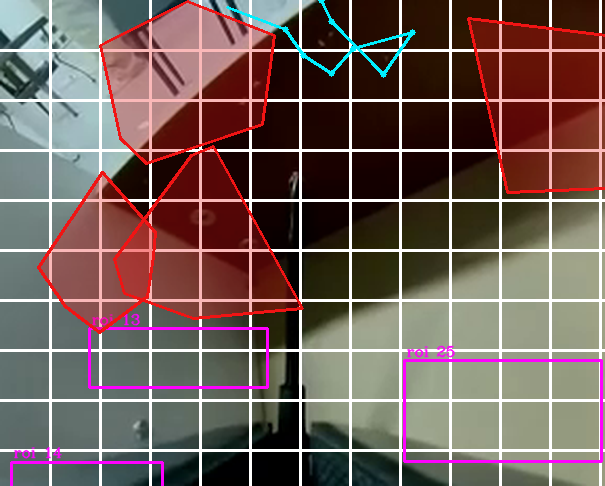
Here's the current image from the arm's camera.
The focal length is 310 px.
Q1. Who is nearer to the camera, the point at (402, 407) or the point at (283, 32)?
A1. The point at (283, 32).

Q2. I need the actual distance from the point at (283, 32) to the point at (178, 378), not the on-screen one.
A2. 0.128 m.

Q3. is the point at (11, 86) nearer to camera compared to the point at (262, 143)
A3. No.

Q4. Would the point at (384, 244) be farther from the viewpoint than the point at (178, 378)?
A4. Yes.

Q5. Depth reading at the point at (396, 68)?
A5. 0.099 m.

